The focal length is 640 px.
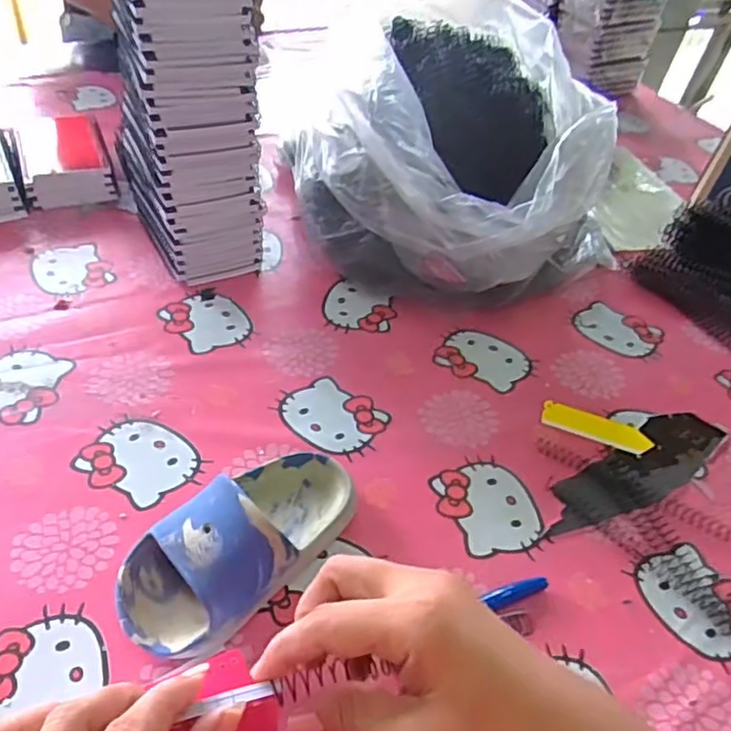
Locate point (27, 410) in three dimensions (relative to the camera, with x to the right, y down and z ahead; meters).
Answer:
(-0.268, 0.036, 0.488)

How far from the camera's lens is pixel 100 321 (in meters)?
0.568

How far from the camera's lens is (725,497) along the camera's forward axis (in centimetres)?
52.1

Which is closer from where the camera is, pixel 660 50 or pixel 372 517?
pixel 372 517

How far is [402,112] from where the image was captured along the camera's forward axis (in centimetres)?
55.8

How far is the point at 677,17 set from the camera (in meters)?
2.308

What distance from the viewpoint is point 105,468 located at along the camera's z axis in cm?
46.1

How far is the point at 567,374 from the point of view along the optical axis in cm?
61.0

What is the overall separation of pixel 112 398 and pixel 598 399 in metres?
0.424

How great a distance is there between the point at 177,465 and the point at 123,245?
29.5 centimetres

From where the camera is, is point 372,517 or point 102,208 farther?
point 102,208

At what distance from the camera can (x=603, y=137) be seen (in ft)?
2.044

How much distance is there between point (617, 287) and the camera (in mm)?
721

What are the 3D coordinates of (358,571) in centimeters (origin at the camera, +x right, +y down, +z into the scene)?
(-0.3, 8.7, 26.6)

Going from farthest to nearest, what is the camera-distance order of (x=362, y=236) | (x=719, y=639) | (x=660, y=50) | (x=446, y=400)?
(x=660, y=50) → (x=362, y=236) → (x=446, y=400) → (x=719, y=639)

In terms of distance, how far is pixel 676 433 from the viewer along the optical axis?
56.8 centimetres

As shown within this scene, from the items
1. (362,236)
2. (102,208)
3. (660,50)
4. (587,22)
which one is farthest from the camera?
(660,50)

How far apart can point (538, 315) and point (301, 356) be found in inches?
9.97

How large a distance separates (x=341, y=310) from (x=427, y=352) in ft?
0.313

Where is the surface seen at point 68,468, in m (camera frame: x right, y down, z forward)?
(-0.219, 0.076, 0.456)

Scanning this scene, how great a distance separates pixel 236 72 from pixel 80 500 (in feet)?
1.184

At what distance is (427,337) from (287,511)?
24.4 cm

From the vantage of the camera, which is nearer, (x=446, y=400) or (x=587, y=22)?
(x=446, y=400)
